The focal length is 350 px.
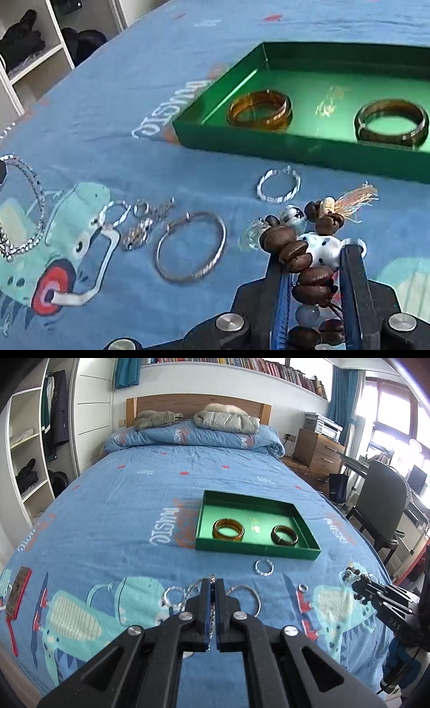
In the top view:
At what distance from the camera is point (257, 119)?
375mm

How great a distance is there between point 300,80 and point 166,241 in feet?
0.891

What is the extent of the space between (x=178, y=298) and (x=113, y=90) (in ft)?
1.613

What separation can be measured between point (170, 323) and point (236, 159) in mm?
177

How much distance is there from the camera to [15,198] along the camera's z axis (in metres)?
0.498

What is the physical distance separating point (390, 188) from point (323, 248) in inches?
7.63

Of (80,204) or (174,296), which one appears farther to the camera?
(80,204)

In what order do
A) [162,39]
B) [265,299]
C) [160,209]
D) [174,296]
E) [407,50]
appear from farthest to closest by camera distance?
[162,39] → [407,50] → [160,209] → [174,296] → [265,299]

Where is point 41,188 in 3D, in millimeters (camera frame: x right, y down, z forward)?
(-261, 21, 482)

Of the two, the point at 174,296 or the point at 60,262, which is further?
the point at 60,262

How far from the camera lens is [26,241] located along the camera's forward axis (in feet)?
1.336

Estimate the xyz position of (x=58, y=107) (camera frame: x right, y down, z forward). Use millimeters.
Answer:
(-356, -140, 728)

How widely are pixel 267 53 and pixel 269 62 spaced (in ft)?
0.048

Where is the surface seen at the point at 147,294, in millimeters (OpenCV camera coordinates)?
(-60, 98, 285)

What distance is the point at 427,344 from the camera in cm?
5.8

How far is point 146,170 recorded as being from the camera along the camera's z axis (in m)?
0.408

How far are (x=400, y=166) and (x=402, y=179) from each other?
13mm

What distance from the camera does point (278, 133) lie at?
1.039ft

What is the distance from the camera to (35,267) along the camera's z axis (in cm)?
36.8

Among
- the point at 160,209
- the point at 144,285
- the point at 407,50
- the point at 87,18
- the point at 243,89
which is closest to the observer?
the point at 144,285

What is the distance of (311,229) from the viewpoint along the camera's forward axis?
0.400 ft

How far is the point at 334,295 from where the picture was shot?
0.102 metres

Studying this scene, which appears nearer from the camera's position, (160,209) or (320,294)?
(320,294)
